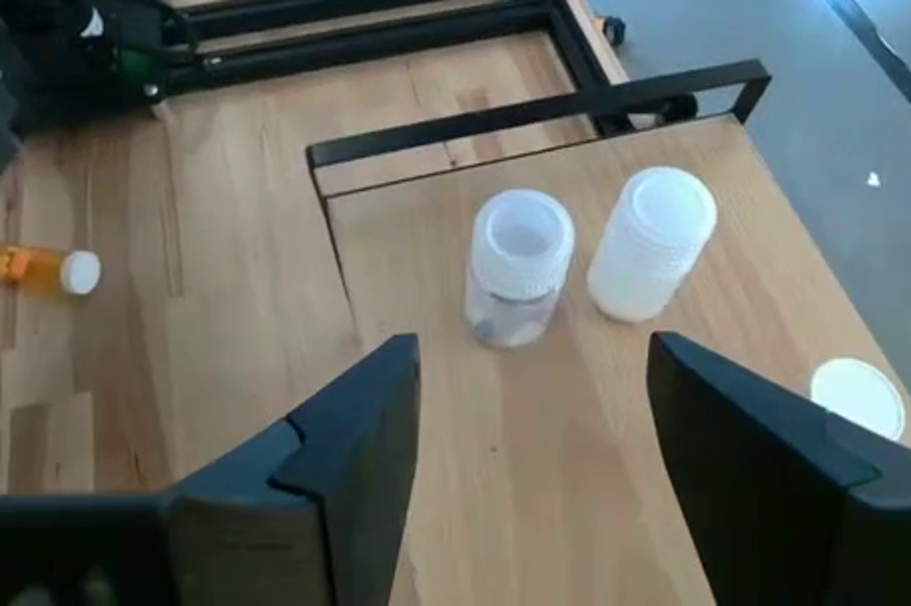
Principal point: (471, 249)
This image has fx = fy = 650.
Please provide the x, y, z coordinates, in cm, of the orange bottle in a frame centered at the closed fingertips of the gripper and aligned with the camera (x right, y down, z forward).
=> (-29.1, -0.4, 30.0)
